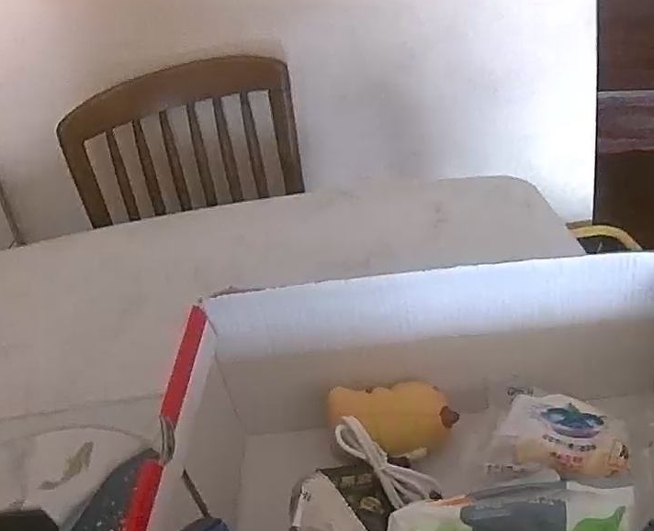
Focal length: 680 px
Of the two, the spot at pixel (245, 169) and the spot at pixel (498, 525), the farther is the spot at pixel (245, 169).
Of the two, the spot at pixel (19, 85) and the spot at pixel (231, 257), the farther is the spot at pixel (19, 85).
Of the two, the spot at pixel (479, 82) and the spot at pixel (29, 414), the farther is the spot at pixel (479, 82).
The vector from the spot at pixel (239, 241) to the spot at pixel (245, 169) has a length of 71.9 cm.
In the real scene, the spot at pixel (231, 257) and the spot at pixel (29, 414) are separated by 24.0 cm, point to point.
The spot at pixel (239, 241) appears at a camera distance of 67.5 cm.
